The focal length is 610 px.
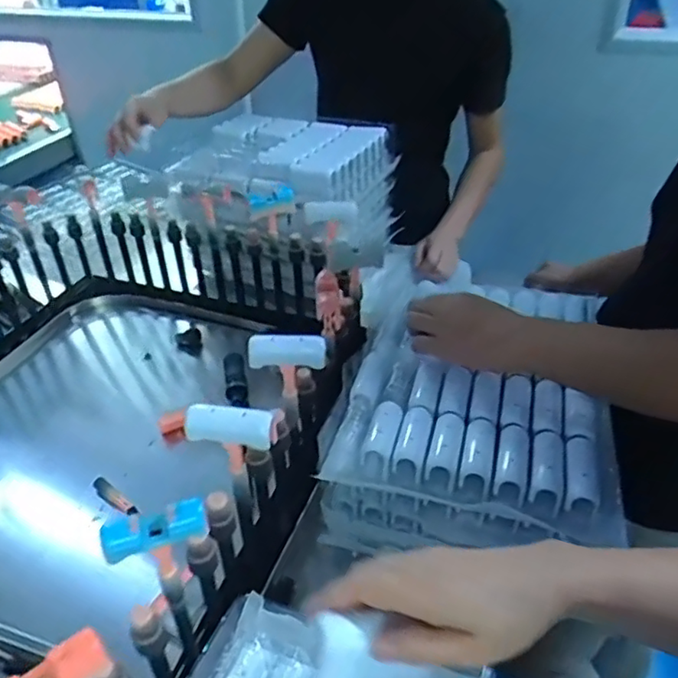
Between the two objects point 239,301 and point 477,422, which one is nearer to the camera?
point 477,422

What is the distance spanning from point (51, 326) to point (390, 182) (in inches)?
26.21

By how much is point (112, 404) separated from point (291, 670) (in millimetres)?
872

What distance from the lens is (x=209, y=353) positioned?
44.71 inches

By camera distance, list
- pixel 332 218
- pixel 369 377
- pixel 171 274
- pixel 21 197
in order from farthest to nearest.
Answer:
1. pixel 171 274
2. pixel 21 197
3. pixel 332 218
4. pixel 369 377

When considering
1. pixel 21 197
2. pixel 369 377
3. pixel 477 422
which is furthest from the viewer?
pixel 21 197

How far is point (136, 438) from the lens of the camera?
4.089 ft

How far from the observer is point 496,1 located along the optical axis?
979mm

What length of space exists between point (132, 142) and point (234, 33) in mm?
978

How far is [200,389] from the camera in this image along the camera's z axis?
3.986 feet

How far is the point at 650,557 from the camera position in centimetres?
37.3

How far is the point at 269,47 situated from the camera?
1140 millimetres

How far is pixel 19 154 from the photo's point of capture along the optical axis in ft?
6.861

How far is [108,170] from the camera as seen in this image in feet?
4.552

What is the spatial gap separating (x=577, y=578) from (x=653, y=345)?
0.225 m

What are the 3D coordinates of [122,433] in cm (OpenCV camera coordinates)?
(-44.2, 19.2, 123.6)

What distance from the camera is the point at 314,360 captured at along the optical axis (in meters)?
0.602

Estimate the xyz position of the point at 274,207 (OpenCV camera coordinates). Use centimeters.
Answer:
(-9.5, -19.3, 89.5)

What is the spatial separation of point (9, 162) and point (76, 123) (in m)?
0.257

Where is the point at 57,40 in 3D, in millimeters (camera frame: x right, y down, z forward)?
(-858, -907, 1848)

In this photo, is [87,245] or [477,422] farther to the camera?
[87,245]

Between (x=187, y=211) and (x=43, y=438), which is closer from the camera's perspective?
(x=187, y=211)

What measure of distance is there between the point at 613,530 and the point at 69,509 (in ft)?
3.440
